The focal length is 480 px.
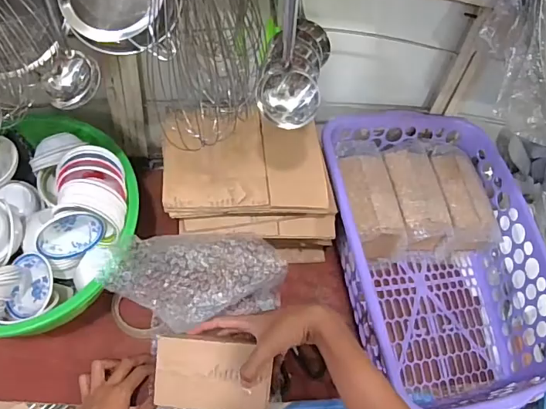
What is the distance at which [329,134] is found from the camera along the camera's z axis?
0.689 metres

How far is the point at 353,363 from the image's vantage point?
1.519ft

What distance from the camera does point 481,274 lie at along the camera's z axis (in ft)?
2.476

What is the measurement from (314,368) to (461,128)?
1.581 feet

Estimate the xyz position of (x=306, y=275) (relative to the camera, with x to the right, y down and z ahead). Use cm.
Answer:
(5.2, 10.6, 71.9)

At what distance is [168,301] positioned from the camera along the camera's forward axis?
51.8 cm

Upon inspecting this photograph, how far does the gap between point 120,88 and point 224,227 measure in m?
0.249

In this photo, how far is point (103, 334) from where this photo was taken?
602 millimetres

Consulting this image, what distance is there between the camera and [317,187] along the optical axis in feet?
1.994

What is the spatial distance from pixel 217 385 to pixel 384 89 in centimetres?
53.3

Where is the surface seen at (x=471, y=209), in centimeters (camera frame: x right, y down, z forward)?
(31.6, 0.0, 70.5)

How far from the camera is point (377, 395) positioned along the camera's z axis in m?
0.435

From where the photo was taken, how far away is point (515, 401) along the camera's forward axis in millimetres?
500

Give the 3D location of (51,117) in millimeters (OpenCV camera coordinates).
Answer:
(-312, -134, 628)

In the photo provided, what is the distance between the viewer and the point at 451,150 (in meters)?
0.779
